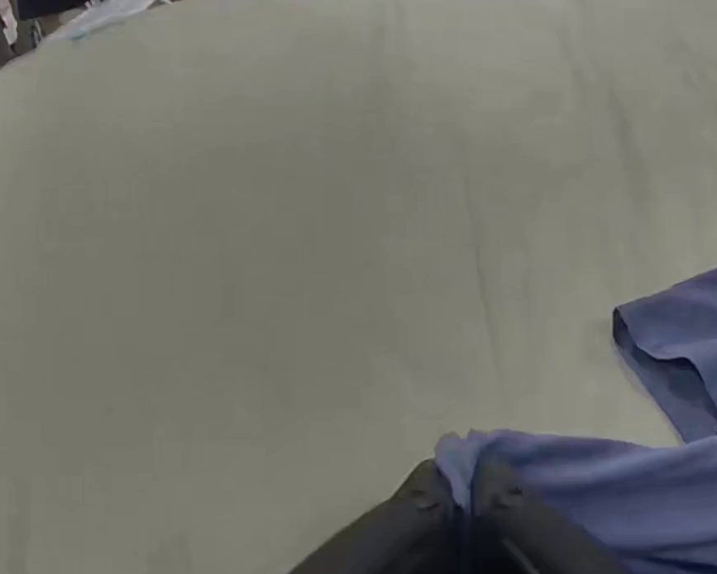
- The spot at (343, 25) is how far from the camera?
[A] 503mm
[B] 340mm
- A
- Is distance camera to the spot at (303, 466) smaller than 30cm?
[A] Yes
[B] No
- A
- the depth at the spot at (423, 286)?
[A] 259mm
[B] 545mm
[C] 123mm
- A
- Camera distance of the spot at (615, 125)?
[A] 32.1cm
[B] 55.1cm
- A
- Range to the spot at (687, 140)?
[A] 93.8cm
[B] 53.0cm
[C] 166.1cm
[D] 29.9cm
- D
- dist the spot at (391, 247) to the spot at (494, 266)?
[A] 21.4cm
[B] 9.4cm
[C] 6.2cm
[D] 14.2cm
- C
